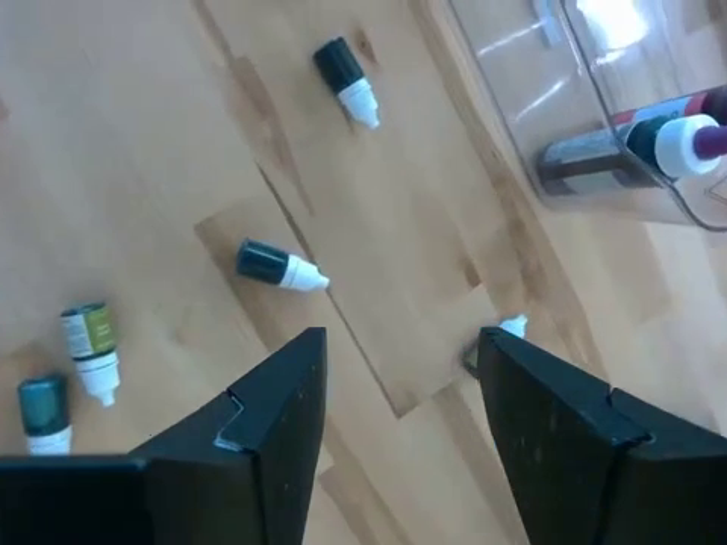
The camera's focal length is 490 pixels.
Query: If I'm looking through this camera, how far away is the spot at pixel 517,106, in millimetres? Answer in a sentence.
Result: Seen from the camera, the spot at pixel 517,106 lies at a depth of 304mm.
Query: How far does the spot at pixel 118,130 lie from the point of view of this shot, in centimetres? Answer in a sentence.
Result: The spot at pixel 118,130 has a depth from the camera of 24cm.
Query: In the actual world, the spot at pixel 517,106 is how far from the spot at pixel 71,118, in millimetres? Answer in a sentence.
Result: The distance separating the spot at pixel 517,106 and the spot at pixel 71,118 is roughly 245mm.
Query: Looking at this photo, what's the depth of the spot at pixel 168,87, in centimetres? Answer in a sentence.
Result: In camera coordinates, the spot at pixel 168,87 has a depth of 24cm.
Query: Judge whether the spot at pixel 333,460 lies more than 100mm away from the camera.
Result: yes
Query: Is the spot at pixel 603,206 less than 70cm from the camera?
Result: yes
